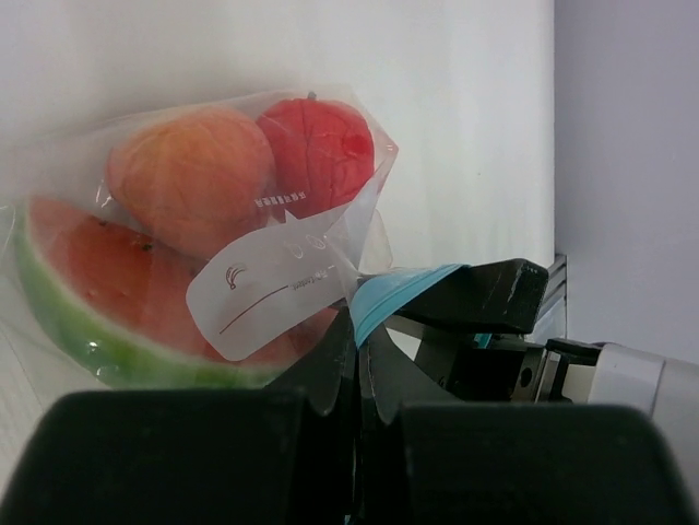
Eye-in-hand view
What's the camera's distance to the spot at (532,68), in inches? Return JSON.
Answer:
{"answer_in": 21.2}
Please report the distance between the lens and the spot at (305,268). I need it in inches. Return JSON.
Answer:
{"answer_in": 7.1}
Measure how far the spot at (666,284) and the spot at (532,68) are from each other. I need it in inches. Return JSON.
Answer:
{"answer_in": 14.9}
The spot at (556,312) vs the spot at (354,28): is the first one nearer the camera? Return JSON.
Answer:
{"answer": false}
Checking: how far is the spot at (560,213) from my camera right now, in inches? Return JSON.
Answer:
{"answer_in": 27.3}
